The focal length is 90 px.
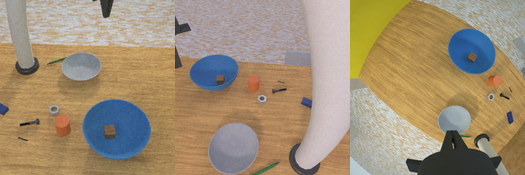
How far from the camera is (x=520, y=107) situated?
378 mm

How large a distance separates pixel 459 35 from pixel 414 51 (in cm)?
21.0

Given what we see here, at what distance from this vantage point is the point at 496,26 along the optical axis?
3.819ft

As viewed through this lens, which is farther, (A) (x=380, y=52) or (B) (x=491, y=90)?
(A) (x=380, y=52)

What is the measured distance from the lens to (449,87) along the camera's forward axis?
0.404 m

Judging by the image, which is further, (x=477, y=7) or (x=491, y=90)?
(x=477, y=7)

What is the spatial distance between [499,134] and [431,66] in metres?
0.521

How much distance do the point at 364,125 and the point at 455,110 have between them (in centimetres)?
217.4

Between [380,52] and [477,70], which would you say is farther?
[380,52]

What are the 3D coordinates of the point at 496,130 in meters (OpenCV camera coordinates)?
(0.332, 0.235, 0.400)

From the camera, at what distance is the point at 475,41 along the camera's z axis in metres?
0.359

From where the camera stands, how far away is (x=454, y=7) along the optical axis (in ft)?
3.934

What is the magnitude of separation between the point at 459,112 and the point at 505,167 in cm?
59.9

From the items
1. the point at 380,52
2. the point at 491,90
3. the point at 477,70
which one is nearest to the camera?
the point at 477,70

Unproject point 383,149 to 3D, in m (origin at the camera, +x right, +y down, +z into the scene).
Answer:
(-1.280, 1.345, 1.521)

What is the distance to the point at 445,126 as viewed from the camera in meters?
0.408

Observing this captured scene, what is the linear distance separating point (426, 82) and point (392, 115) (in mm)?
1343

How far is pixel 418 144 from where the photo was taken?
1.427m

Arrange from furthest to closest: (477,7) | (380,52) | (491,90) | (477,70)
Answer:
(477,7), (380,52), (491,90), (477,70)

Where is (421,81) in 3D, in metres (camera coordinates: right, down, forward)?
(-0.072, -0.027, 0.412)

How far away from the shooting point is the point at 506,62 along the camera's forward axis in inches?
14.61

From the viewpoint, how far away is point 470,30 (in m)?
0.316

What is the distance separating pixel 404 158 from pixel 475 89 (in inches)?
81.60
